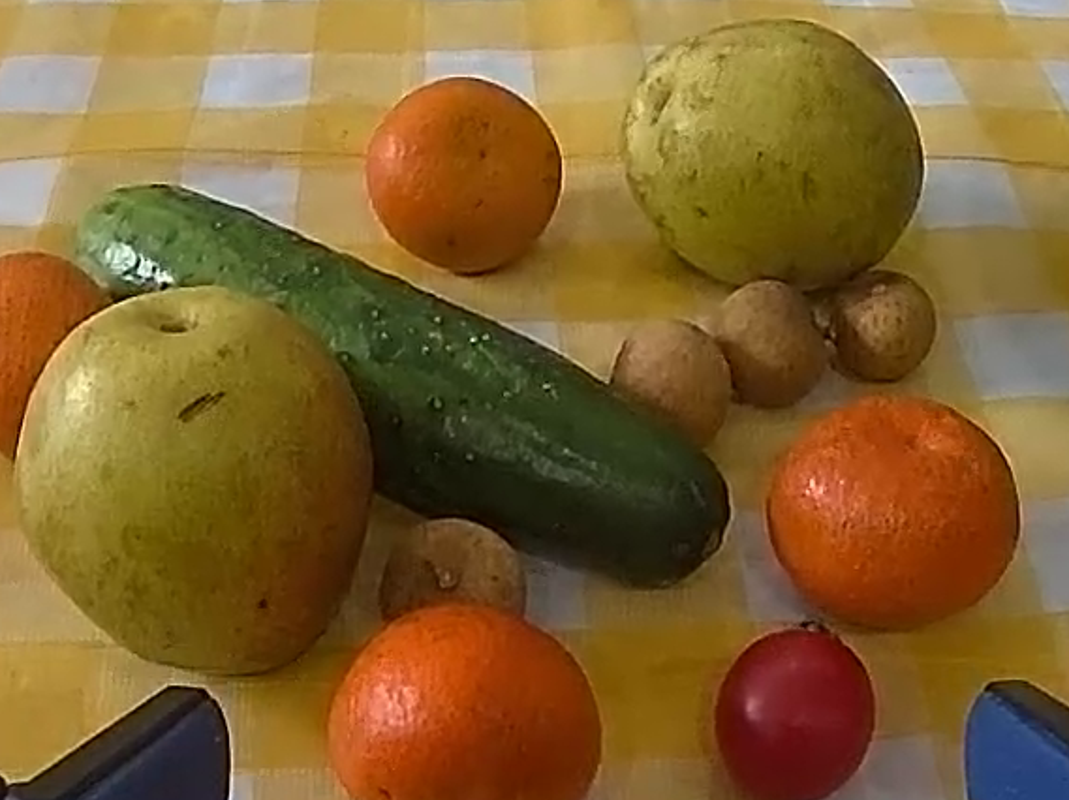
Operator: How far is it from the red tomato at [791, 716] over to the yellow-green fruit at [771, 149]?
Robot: 11.8 cm
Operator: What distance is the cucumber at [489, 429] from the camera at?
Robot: 25.3 cm
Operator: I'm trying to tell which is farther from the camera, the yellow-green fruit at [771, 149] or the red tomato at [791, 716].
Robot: the yellow-green fruit
